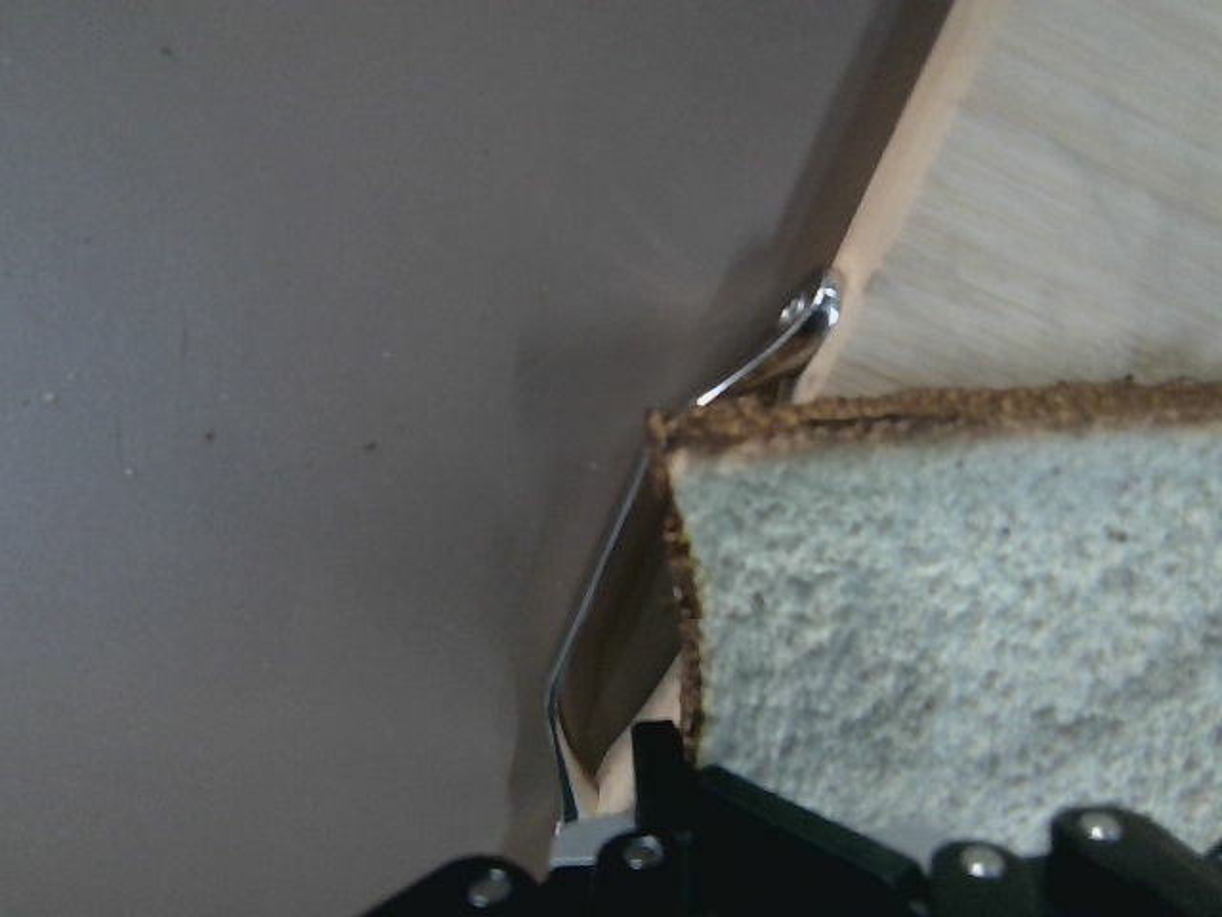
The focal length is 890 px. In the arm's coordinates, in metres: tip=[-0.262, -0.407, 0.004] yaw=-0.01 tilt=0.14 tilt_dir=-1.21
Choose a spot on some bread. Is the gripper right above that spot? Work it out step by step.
Bread: at (955, 612)
Spot straight below the gripper: (674, 751)
Error right in the image ≈ 0.040 m
Error up in the image ≈ 0.038 m
Image right, in the arm's axes = (cos(yaw), sin(yaw)) = (cos(-0.01), sin(-0.01)) = (1.000, -0.010)
Image up, in the arm's axes = (-sin(yaw), cos(yaw)) = (0.010, 1.000)
Move = error right · image right + error up · image up = 0.040 · (1.000, -0.010) + 0.038 · (0.010, 1.000) = (0.040, 0.038) m
New position = tip + move = (-0.262, -0.407) + (0.040, 0.038) = (-0.222, -0.369) m
Length of the move = √(0.040² + 0.038²) = 0.055 m
Lined up (within 0.02 m)? 0.055 ≥ 0.02, so no
